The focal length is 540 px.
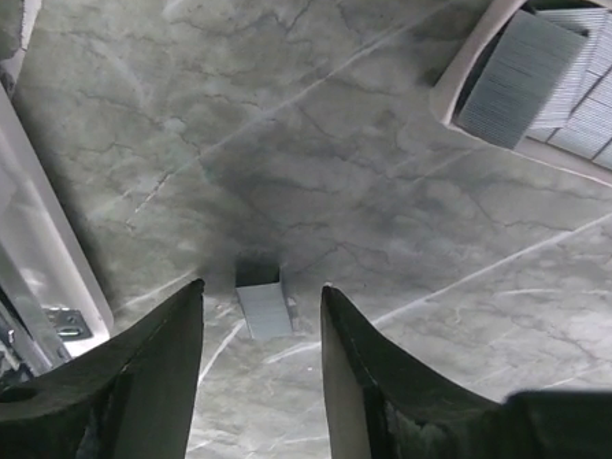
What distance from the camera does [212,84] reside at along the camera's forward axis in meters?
0.11

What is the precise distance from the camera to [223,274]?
15.0 centimetres

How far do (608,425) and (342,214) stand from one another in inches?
4.14

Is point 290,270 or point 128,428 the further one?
point 290,270

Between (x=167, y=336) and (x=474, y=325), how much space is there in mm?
106

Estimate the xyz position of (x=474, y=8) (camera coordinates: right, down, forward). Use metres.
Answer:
(0.031, -0.041, 0.102)

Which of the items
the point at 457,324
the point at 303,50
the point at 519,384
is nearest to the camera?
the point at 303,50

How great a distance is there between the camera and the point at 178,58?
0.345ft

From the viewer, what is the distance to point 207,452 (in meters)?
0.23

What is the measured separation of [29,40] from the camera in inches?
3.97

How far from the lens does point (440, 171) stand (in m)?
0.13

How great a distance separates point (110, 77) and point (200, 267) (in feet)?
0.19

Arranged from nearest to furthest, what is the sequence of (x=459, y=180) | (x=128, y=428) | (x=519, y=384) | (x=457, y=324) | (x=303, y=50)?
1. (x=128, y=428)
2. (x=303, y=50)
3. (x=459, y=180)
4. (x=457, y=324)
5. (x=519, y=384)

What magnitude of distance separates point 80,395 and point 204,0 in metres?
0.07

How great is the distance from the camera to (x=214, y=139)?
0.390ft

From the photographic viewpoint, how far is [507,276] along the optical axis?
0.513 ft

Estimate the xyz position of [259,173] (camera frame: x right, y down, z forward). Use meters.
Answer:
(-0.011, -0.013, 0.126)

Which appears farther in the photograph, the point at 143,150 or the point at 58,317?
the point at 58,317

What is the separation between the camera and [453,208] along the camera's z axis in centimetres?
13.7

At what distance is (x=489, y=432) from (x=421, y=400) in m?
0.04

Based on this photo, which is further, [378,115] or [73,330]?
[73,330]

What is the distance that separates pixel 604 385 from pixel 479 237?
10.2cm

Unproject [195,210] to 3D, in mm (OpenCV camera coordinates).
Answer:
(-28, -5, 133)
